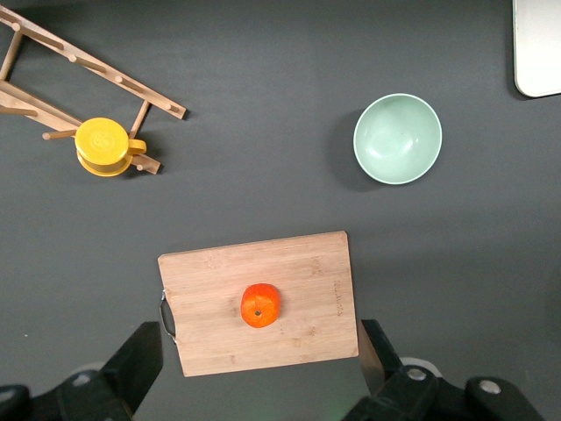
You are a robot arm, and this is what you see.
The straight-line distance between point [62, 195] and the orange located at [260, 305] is 0.390m.
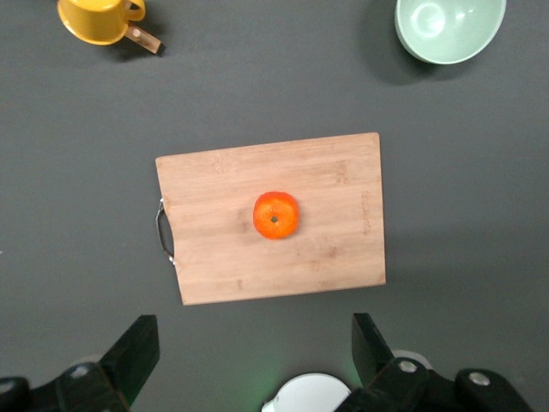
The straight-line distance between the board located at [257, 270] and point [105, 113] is 0.327m.
